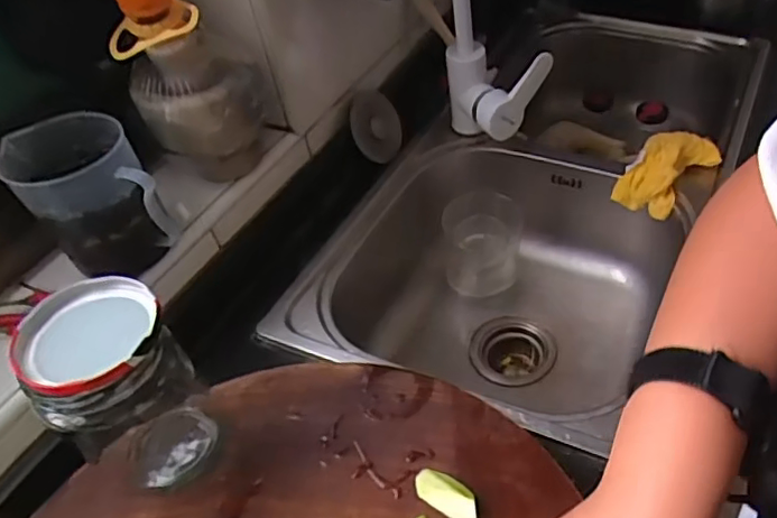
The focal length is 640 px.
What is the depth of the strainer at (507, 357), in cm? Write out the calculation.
Edges: (469, 352), (556, 352)
True span ≈ 11.9 cm
Apparent span = 556 - 469 = 87 px
Distance = focal length * true span / apparent span = 640 * 11.9 / 87 = 87.5 cm
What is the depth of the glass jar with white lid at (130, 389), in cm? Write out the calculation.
Edges: (64, 289), (172, 487)
True span ≈ 15.5 cm
Apparent span = sqrt((172 - 64)^2 + (487 - 289)^2) = 226 px
Distance = focal length * true span / apparent span = 640 * 15.5 / 226 = 43.9 cm
